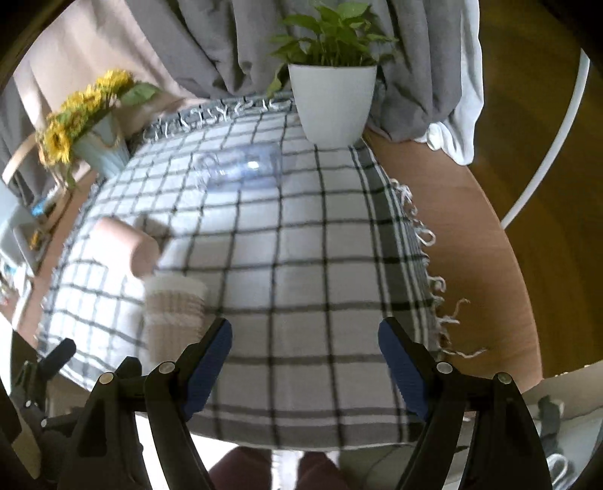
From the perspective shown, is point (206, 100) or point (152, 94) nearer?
point (152, 94)

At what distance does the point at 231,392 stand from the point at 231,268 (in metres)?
0.138

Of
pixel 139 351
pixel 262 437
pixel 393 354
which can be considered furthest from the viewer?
pixel 139 351

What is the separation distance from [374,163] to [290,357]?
29.5cm

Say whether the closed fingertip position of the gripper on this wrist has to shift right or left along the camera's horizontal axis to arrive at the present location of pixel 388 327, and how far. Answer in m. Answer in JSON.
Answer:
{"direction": "right", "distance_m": 0.037}

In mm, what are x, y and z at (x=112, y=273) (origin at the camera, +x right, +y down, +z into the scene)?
(-300, 22, 271)

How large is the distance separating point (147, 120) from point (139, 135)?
49mm

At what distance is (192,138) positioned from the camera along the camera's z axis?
43.4 centimetres

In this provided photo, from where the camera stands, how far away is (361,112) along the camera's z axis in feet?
1.007

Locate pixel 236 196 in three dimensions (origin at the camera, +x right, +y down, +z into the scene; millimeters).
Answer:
(-98, -90, 319)

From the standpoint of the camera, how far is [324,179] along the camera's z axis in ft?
1.056

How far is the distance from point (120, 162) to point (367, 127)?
59.3 cm

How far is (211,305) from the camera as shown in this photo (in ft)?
0.784

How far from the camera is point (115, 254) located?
0.224 metres

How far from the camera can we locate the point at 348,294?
23.5 cm

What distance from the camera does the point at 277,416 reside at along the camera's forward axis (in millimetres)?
178

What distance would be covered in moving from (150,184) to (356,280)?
0.414 m

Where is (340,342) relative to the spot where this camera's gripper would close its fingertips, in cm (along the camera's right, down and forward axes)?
(3.4, 4.3, 8.2)

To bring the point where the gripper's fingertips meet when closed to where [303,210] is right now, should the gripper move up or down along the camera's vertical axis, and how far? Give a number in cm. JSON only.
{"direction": "up", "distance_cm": 9.9}

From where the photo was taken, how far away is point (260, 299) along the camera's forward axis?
239 millimetres

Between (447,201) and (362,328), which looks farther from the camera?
(447,201)

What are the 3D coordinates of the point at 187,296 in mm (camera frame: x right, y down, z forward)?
(-107, 35, 193)

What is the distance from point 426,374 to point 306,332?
0.160 metres

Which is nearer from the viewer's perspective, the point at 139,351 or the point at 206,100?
the point at 139,351

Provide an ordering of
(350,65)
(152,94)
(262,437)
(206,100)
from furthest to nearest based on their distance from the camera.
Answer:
(206,100), (152,94), (350,65), (262,437)

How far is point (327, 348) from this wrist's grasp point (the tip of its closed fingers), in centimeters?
9.6

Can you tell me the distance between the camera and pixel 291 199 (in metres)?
0.305
